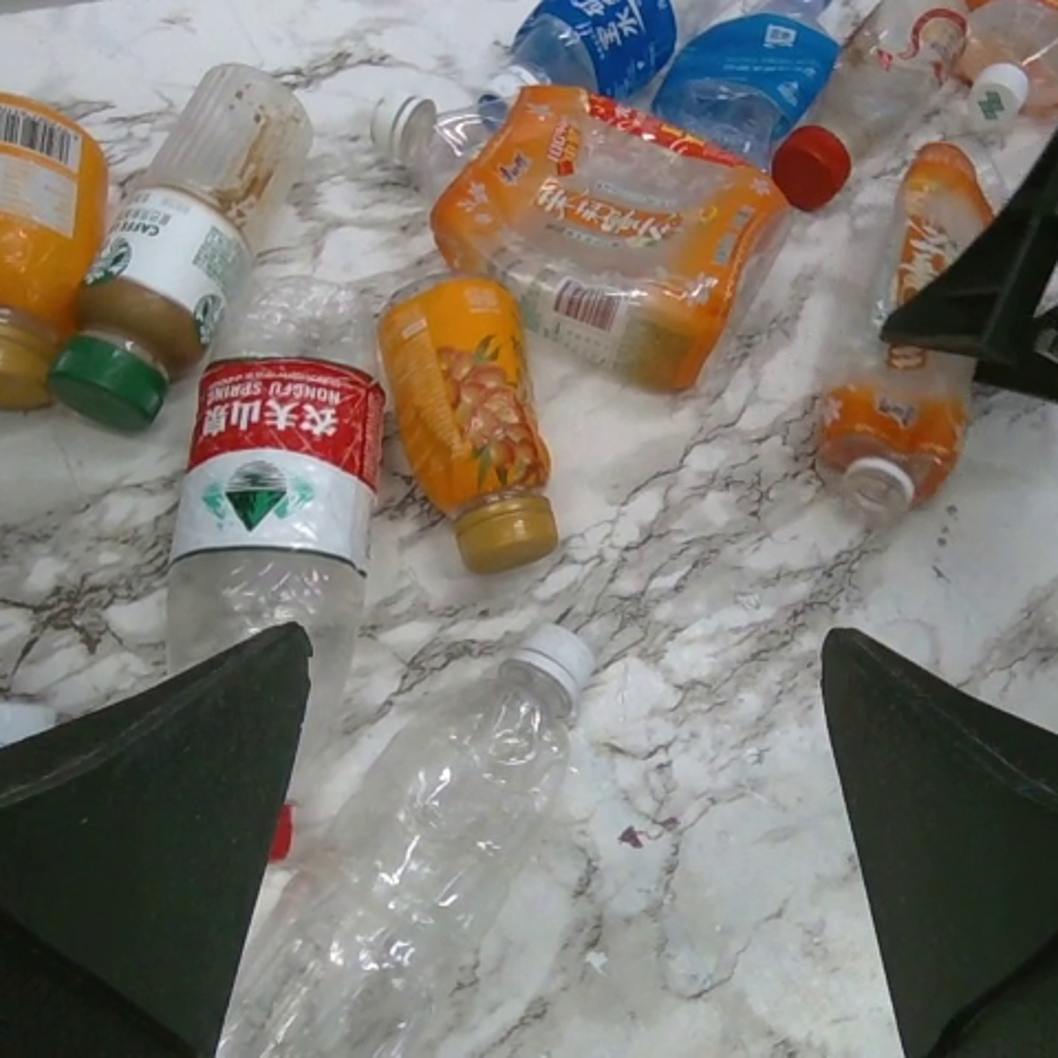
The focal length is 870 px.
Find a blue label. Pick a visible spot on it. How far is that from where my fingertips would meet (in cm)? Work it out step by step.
Where the fingertips would meet: at (563, 649), depth ≈ 14.9 cm
Blue label: at (779, 56), depth ≈ 45.9 cm
Forward = object depth - fingertip depth = 45.9 - 14.9 = 31.0 cm
Right of the fingertips ≈ 10.2 cm
Down from the fingertips ≈ -27.8 cm
Straight-line distance = sqrt(forward^2 + right^2 + down^2) = sqrt(31.0^2 + 10.2^2 + (-27.8)^2) = 42.9 cm
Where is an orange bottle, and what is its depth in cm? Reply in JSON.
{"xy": [18, 177], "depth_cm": 33.4}
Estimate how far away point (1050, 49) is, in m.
0.497
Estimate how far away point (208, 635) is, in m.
0.291
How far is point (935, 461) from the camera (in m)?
0.374
